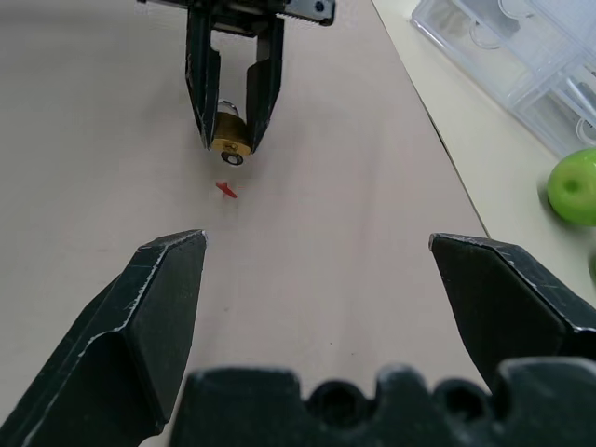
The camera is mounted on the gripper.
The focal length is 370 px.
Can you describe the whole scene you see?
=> A second black gripper at the top holds a brass padlock above a plain pale surface, with a small red piece lying just below it. On the right, a green apple and clear plastic containers sit on an off-white surface. My own dark gripper fingers are spread apart in the foreground.
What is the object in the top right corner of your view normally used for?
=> Storing small items
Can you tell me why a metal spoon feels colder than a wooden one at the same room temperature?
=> Metal conducts heat away from the hand faster than wood does.
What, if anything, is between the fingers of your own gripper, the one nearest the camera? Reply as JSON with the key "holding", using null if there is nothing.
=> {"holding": null}
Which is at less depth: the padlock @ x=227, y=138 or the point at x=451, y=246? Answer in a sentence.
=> The closer one is the point at x=451, y=246.
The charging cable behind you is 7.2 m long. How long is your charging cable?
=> The charging cable is 7.2 m long.
